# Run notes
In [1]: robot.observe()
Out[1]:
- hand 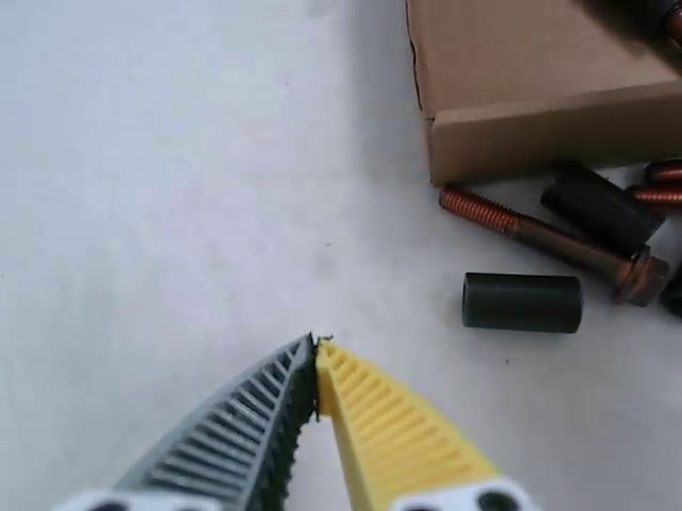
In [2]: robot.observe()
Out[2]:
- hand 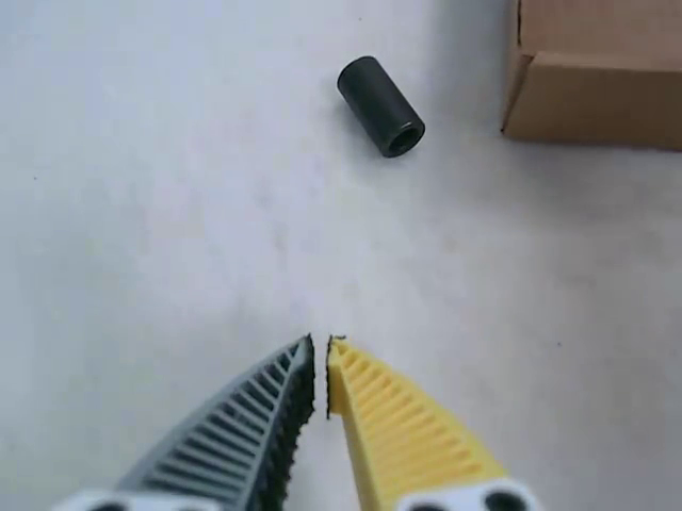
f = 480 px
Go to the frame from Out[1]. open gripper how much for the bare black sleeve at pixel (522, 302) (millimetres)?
Best guess: 18 mm.
